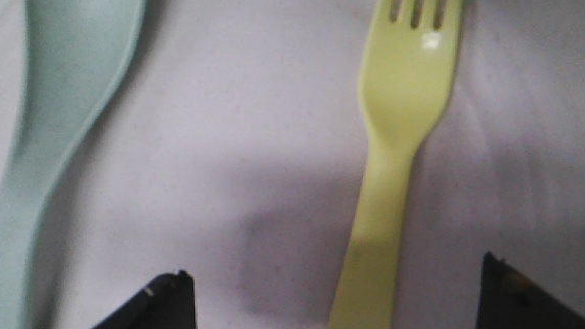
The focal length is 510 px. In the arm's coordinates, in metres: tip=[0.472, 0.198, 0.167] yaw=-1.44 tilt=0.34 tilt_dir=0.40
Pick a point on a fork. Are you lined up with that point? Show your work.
Fork: pixel (394, 191)
Going straight down, the gripper lands at: (344, 279)
Offset right in the picture ~ 0.014 m
Offset up in the picture ~ 0.024 m
Picture right, in the arm's axes = (cos(yaw), sin(yaw)) = (cos(-1.44), sin(-1.44)) = (0.130, -0.991)
Picture up, in the arm's axes = (-sin(yaw), cos(yaw)) = (0.991, 0.130)
Move = offset right * picture right + offset up * picture up = 0.014 * (0.130, -0.991) + 0.024 * (0.991, 0.130) = (0.026, -0.011) m
New position = tip + move = (0.472, 0.198) + (0.026, -0.011) = (0.498, 0.187) m
Distance to move = sqrt(0.026**2 + (-0.011)**2) = 0.028 m
Lined up (within 0.02 m)? 0.028 >= 0.02, so no
